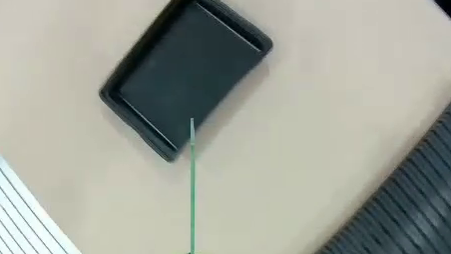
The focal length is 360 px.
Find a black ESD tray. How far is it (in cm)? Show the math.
Pixel: (199, 49)
Opposite edges: (132, 126), (232, 11)
Apparent size = √((232 - 132)² + (126 - 11)²) = 152 px
True size ≈ 19.0 cm
Depth = focal length · true size / apparent size = 360 · 19.0 / 152 = 45.0 cm
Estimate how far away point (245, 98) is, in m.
0.43
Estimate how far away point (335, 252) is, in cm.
39.2
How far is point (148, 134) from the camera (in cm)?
43.9
